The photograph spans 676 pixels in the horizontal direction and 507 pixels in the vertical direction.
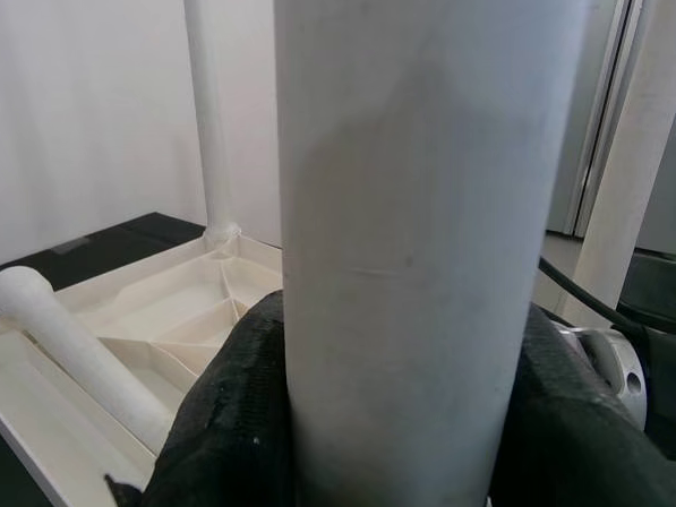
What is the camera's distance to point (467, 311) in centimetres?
5.4

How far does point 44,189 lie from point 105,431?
0.405 meters

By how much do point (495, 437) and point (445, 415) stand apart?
11mm

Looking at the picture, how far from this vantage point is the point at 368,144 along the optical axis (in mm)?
60

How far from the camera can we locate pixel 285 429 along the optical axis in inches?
2.49

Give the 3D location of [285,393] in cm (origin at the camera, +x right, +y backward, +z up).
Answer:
(-0.7, -6.5, -2.0)

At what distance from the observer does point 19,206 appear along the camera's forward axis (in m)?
0.612

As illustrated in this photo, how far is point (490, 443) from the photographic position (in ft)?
0.204

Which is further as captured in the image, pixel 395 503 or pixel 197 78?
pixel 197 78

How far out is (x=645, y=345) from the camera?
21.9 cm

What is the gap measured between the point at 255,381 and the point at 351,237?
0.023 metres

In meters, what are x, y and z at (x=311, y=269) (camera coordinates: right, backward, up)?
(-0.003, -0.057, -0.002)

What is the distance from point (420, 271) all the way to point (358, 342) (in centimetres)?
1.1

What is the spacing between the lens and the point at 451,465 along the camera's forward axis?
60 millimetres

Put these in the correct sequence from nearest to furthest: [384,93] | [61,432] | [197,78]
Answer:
[384,93]
[61,432]
[197,78]

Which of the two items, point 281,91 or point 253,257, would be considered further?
point 253,257

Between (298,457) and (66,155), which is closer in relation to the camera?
(298,457)

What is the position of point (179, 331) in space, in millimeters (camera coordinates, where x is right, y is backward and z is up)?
(-174, -509, -85)

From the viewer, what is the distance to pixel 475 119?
0.191 ft

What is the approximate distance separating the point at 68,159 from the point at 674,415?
722 mm

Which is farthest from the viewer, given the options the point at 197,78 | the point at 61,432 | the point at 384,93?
the point at 197,78

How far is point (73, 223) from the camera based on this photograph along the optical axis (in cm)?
67.9

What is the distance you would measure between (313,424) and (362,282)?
0.022 m
